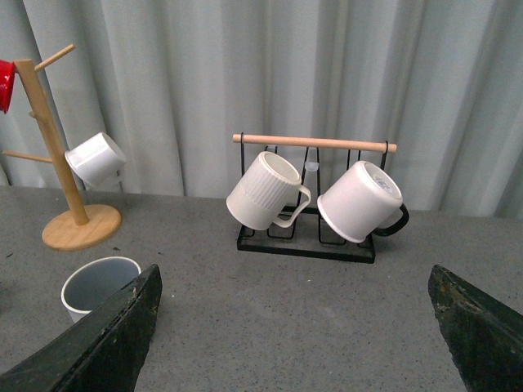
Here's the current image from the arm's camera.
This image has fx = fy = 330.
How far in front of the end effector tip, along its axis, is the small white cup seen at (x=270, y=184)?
0.331 meters
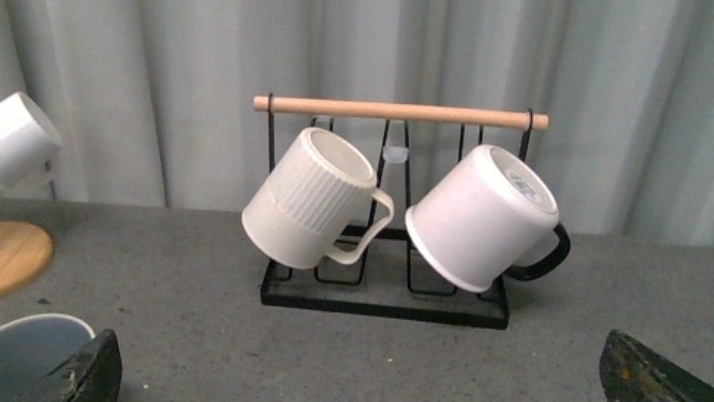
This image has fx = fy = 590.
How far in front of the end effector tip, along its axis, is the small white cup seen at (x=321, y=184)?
0.331 meters
